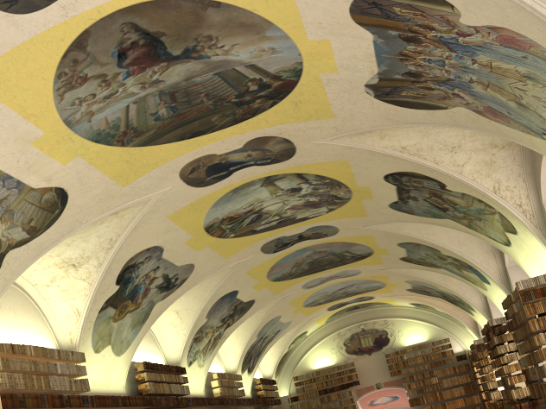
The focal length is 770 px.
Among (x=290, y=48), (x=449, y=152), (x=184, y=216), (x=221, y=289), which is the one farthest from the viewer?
(x=221, y=289)

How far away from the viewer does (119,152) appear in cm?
1350

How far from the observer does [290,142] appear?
15456 millimetres

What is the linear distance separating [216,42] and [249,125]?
3281 millimetres

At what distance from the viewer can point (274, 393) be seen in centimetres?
3834

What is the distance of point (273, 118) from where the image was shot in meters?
14.1

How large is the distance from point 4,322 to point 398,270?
18.3 metres

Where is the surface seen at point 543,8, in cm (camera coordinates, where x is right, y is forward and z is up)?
(296, 889, 214)

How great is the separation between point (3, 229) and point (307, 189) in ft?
26.2

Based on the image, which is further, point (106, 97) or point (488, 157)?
point (488, 157)

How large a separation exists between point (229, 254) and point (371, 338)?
21.3 metres

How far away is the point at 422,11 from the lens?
9.99 metres

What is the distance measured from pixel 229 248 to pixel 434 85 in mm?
10543

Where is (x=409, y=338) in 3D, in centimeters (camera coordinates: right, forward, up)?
(730, 4109, -718)

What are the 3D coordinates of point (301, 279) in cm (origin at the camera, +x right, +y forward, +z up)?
(106, 2917, -285)

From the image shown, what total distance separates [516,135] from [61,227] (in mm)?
8226

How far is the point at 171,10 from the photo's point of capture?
1012cm

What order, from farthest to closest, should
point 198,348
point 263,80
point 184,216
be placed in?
1. point 198,348
2. point 184,216
3. point 263,80

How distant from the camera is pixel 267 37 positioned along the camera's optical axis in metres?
11.1

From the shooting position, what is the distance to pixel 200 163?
15402 millimetres

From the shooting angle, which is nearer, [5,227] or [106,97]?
[106,97]

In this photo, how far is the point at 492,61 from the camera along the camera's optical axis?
10618 millimetres

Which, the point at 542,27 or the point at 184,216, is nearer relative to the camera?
the point at 542,27
